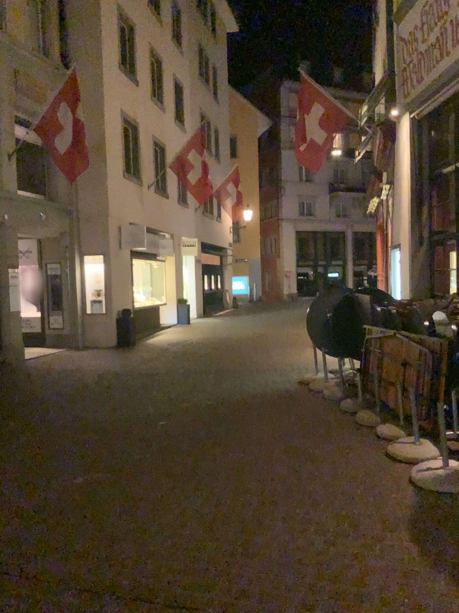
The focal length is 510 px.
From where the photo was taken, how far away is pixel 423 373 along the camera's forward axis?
4414 mm

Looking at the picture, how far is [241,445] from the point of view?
4.64 m

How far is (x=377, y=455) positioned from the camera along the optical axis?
4.09 m

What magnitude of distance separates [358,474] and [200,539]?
1.33 metres

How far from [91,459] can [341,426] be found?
7.72 ft

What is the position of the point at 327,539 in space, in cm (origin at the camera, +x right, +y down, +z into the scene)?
(56, 135, 290)

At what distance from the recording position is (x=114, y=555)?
9.71 feet

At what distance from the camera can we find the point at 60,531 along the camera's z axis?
332 centimetres

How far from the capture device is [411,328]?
473 centimetres

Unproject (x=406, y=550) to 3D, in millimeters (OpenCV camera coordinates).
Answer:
(940, 1323, 2697)

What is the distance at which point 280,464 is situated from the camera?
4.09 metres

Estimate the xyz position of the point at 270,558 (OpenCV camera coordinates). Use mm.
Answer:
(226, 1399, 2771)

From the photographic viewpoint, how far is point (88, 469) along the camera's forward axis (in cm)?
437

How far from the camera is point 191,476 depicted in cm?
401

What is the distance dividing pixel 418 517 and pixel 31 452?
11.8 ft
